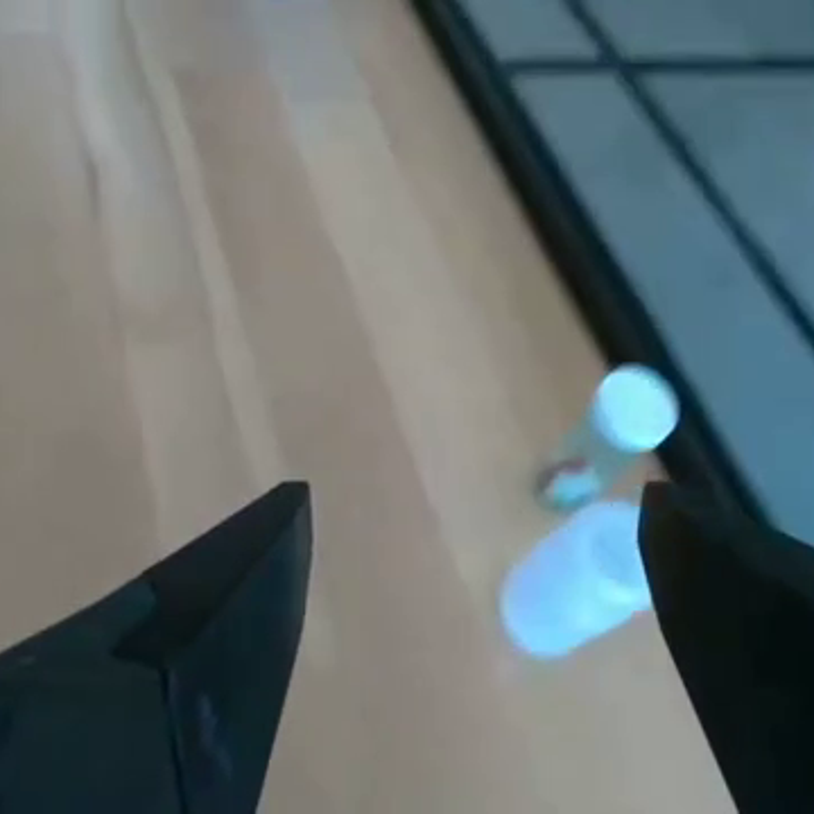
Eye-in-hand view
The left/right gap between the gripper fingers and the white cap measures 5.9 centimeters to the right.
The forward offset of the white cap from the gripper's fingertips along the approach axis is 12.2 centimeters.
